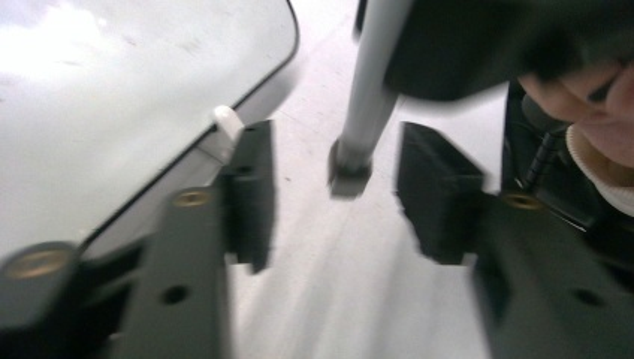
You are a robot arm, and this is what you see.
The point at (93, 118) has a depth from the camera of 128 millimeters.
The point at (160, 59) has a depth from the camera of 152 millimeters.
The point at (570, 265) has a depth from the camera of 59 millimeters.
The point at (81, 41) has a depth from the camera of 127 millimeters.
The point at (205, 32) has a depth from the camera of 174 millimeters.
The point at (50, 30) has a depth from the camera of 119 millimeters.
